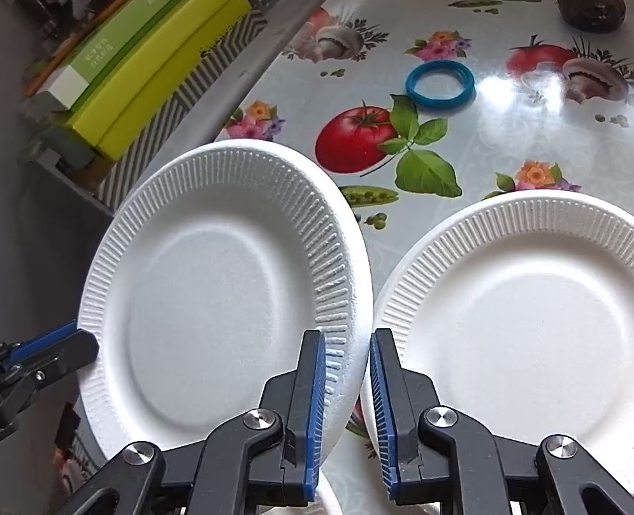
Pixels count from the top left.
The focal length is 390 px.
Find which of the surface at column 170, row 403 and the table located at column 534, row 139 lies farther from the camera.
a. the table located at column 534, row 139 b. the surface at column 170, row 403
a. the table located at column 534, row 139

How far is the surface at column 88, row 301 from me, looking through this camera?
a. 33.0 centimetres b. 19.7 centimetres c. 55.4 centimetres
b. 19.7 centimetres

Depth of the surface at column 568, row 200 from the viewer?
a. 17.5 centimetres b. 32.2 centimetres c. 108.8 centimetres d. 59.2 centimetres
a. 17.5 centimetres

Depth reading at the surface at column 596, row 192?
a. 5.3 centimetres b. 18.8 centimetres c. 10.0 centimetres
b. 18.8 centimetres

Can you tell how far the surface at column 97, row 166 is from the camera?
a. 17.1 centimetres b. 27.1 centimetres c. 10.7 centimetres d. 43.0 centimetres
d. 43.0 centimetres

How far off is the table located at column 534, row 139 from the surface at column 8, row 322?
a. 62.8 centimetres b. 242.6 centimetres c. 123.5 centimetres d. 32.0 centimetres
c. 123.5 centimetres

Which is further off, the surface at column 254, row 32 or the surface at column 8, row 322?
a. the surface at column 254, row 32 b. the surface at column 8, row 322
b. the surface at column 8, row 322

